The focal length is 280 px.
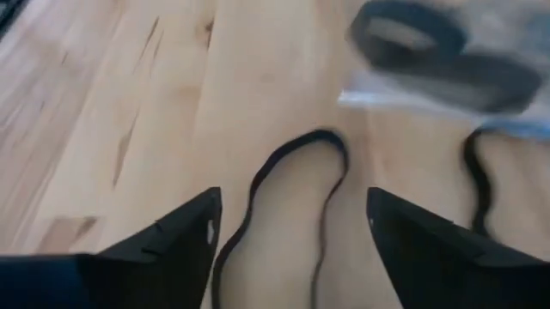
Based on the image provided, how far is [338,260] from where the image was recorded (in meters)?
0.156

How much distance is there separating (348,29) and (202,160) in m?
0.174

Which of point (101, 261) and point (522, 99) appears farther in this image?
point (522, 99)

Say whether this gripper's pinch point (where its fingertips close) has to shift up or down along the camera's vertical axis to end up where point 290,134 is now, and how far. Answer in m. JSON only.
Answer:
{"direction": "up", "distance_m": 0.032}

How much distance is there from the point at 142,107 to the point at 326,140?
0.454 feet

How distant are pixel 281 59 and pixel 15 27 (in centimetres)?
24.3

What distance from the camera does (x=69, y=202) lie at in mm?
173

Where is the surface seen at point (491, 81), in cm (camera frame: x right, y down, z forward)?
(17.2, -5.7, 21.9)

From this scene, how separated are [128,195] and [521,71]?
0.310m

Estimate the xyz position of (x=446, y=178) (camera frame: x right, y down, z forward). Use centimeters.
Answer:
(11.1, 1.7, 17.9)

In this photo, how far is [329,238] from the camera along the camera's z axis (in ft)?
0.530

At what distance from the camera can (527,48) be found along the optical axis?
0.235m

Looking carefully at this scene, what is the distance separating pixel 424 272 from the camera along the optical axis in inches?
2.89

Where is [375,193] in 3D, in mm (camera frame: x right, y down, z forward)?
(36, 15, 101)

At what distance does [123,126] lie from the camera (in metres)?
0.200

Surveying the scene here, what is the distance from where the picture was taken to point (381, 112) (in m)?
0.204

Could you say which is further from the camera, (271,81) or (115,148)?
(271,81)

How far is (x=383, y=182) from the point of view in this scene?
17.8 cm

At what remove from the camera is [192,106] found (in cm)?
20.8

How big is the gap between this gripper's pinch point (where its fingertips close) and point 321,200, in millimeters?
67

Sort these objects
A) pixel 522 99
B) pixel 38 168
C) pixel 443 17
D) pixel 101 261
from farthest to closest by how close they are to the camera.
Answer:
pixel 443 17 → pixel 522 99 → pixel 38 168 → pixel 101 261

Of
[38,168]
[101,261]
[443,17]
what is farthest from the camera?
[443,17]

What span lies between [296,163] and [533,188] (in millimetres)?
151

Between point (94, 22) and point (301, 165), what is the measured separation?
9.22 inches

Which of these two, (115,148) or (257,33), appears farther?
(257,33)

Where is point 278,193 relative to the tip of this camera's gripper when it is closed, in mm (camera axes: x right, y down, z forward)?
(-8, 7, 66)

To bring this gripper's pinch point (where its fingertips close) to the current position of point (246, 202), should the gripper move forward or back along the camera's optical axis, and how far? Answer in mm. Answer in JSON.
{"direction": "forward", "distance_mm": 63}
